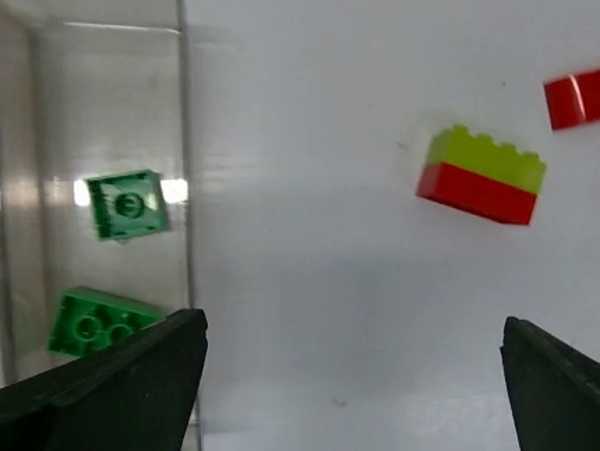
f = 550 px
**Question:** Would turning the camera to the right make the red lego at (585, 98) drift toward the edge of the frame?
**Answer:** no

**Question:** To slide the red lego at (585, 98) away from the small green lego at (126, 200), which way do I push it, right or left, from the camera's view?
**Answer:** right

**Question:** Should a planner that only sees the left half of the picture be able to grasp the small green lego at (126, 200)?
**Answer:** yes

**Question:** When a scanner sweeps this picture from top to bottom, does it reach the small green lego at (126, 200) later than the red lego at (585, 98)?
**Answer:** yes

